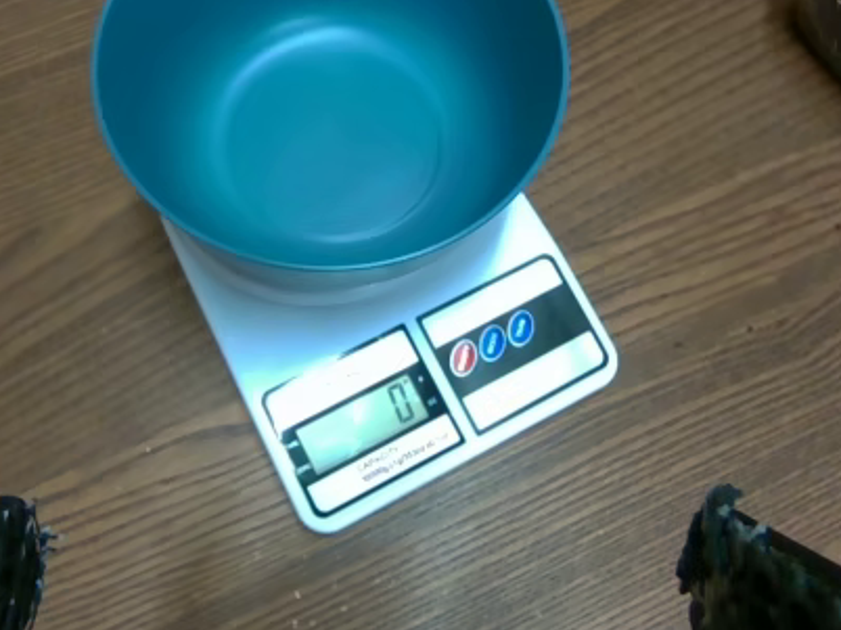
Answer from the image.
Query: How far are the fingers' ends from the white scale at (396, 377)? In centimeters, please. Round it.
Result: About 19 centimetres.
Query: How far are the fingers' ends from the blue bowl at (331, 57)? In centimeters, please. Round it.
Result: About 26 centimetres.
